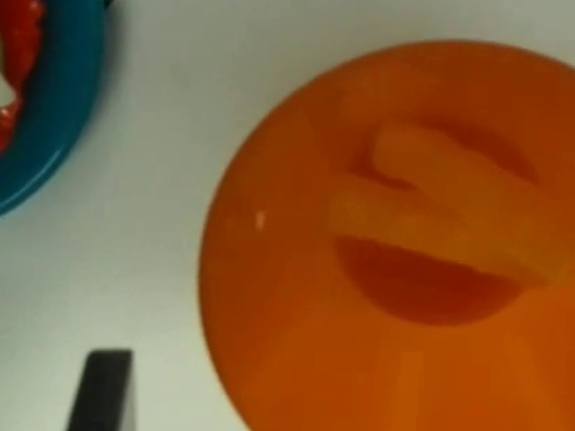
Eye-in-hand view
I want to know how far the spot at (305, 18) is from the camera.
a) 0.236 m b) 0.436 m
Answer:
a
I want to know how far the spot at (74, 47) is from the camera.
a) 0.474 m b) 0.968 m c) 0.232 m
Answer:
c
I want to know how far the spot at (534, 316) is from the camera.
a) 0.153 m b) 0.258 m
Answer:
a
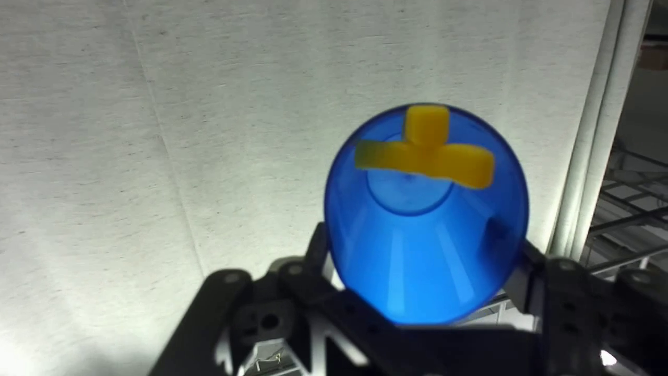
I want to know how far the spot at (224, 100) is from the camera.
a) 0.629 m b) 1.645 m c) 1.017 m
Answer:
c
I want to know how far the spot at (571, 16) is from the camera.
a) 1.640 m b) 2.323 m c) 0.817 m d) 1.158 m
Answer:
d
I want to know how far the spot at (152, 349) is from the camera.
a) 0.792 m b) 1.304 m c) 0.481 m d) 0.292 m
Answer:
b
